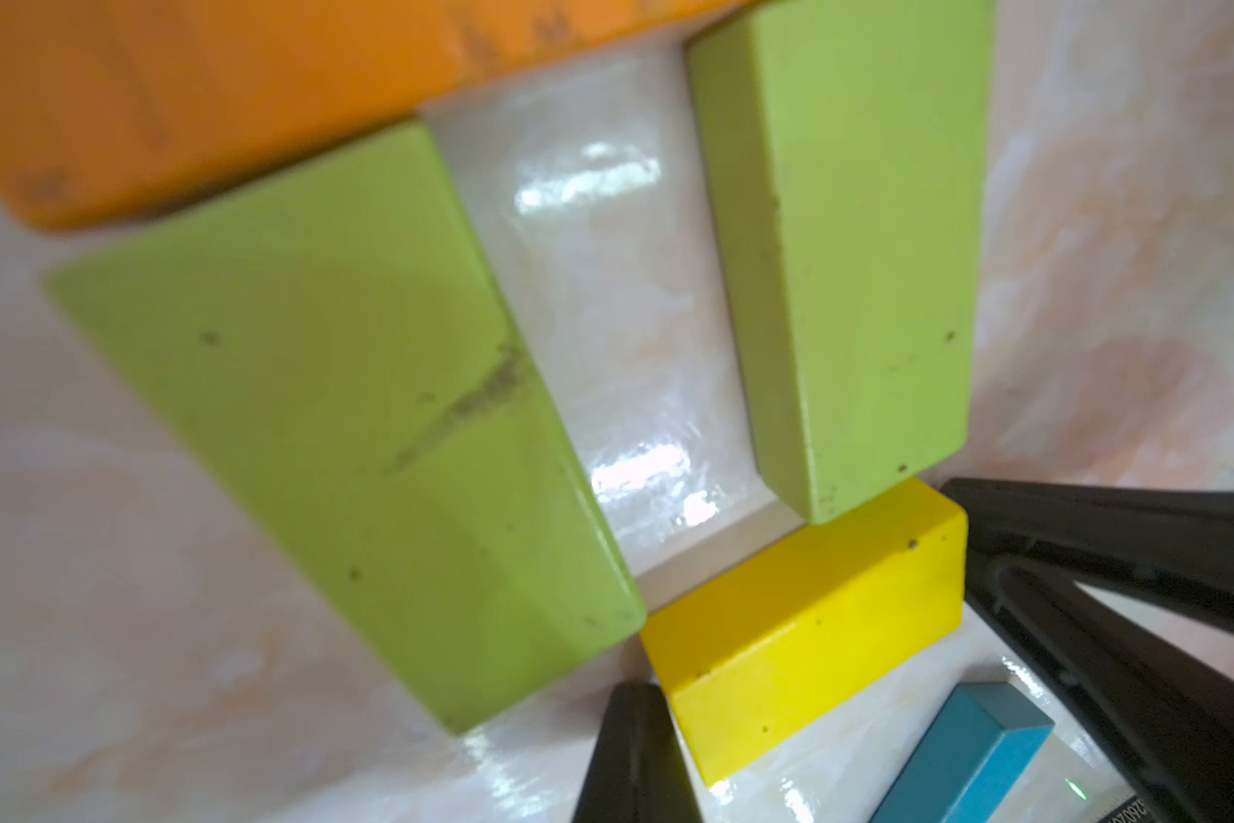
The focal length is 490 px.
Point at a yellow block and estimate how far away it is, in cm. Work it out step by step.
Location: (785, 634)
Endpoints: (672, 706), (966, 536)
Size in pixels = sqrt((966 - 672)^2 + (706 - 536)^2) = 340 px
Physical size: about 5.7 cm
Distance = focal length * physical size / size in pixels = 490 * 5.7 / 340 = 8.2 cm
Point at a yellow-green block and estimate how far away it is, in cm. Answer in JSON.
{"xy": [483, 595], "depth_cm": 5.6}
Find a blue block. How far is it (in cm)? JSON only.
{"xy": [990, 729], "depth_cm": 13.3}
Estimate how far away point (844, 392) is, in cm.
6.4
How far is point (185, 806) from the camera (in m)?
0.070
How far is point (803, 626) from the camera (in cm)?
8.0
